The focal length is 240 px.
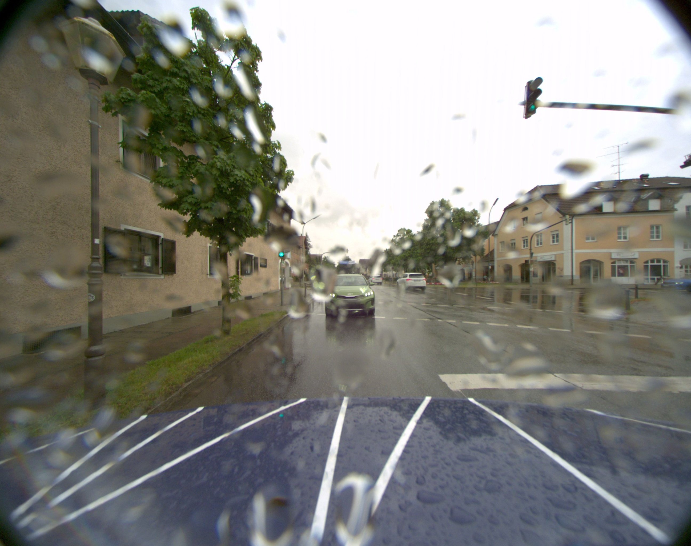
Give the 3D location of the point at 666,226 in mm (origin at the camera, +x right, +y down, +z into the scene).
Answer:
(34449, -5302, 26121)

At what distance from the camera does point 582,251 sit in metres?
27.3

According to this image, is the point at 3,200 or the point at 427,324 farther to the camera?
the point at 427,324

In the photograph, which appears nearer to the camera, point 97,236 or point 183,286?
point 97,236

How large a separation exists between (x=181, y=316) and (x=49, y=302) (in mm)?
3753

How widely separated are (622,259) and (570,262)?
5.10m

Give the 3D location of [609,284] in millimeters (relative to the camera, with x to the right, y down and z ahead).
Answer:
(29101, 983, 26899)

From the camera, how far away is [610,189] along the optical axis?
98.3 feet

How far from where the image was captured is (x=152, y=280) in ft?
24.0

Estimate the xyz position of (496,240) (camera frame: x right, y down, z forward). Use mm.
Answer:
(24567, -5816, 39742)

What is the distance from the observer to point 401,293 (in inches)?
759

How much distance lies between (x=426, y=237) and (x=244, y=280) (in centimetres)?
3149

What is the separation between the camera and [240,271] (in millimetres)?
12914

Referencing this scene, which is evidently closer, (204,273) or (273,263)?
(204,273)

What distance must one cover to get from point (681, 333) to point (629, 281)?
29501 millimetres

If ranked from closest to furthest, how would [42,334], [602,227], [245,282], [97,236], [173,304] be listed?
1. [42,334]
2. [97,236]
3. [173,304]
4. [245,282]
5. [602,227]

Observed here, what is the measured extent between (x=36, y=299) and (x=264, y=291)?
38.2 feet

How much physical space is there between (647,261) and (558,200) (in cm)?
1081

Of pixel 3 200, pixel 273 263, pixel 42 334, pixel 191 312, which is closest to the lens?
pixel 3 200

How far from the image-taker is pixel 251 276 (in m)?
14.5

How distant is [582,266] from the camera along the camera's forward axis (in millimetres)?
33612

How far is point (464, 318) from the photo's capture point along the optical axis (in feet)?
28.3

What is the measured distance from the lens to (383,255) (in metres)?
77.2
